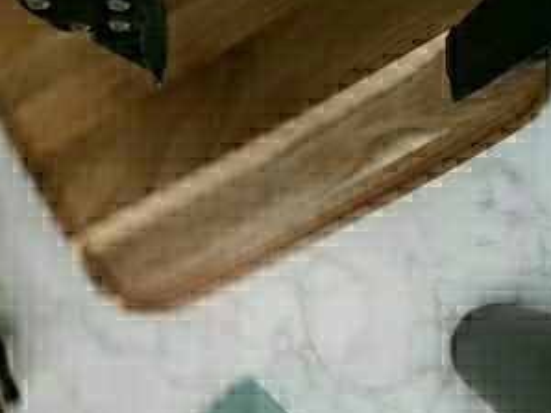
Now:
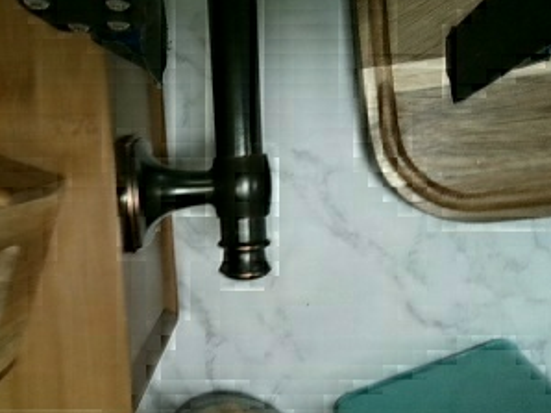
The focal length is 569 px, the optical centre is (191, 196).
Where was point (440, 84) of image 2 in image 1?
[120, 233]
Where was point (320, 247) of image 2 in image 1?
[98, 368]
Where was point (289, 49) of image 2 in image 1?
[25, 243]
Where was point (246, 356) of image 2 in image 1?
out of view
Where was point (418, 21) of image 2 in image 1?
[90, 200]
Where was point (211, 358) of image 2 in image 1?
out of view
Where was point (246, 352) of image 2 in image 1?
out of view
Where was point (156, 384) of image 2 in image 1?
out of view
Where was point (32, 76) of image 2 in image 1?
out of view
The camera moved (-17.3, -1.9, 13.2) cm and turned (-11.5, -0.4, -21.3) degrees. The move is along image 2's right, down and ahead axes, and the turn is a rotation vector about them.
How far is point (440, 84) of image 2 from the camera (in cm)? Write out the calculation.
Same point in image 1: (120, 233)
Lens distortion: small
With the camera's turn undone = (120, 233) rotated by (11.5, 0.4, 21.3) degrees = (136, 93)
Shift in x = 136 − 440 = -304 px
Pixels from centre = 136 − 191 = -55 px
Depth = (focal length × move right − pixels from centre × move ahead) ÷ shift = (569 × (-17.3) − (-55) × 13.2) ÷ (-304) = (-9843.7 − (-726)) ÷ (-304) = -9117.7 ÷ (-304) = 30.0 cm
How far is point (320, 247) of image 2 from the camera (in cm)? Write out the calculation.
Same point in image 1: (98, 368)
Lens distortion: small
With the camera's turn undone = (98, 368) rotated by (11.5, 0.4, 21.3) degrees = (71, 209)
Shift in x = 71 − 320 = -249 px
Pixels from centre = 71 − 191 = -120 px
Depth = (focal length × move right − pixels from centre × move ahead) ÷ shift = (569 × (-17.3) − (-120) × 13.2) ÷ (-249) = (-9843.7 − (-1584)) ÷ (-249) = -8259.7 ÷ (-249) = 33.2 cm
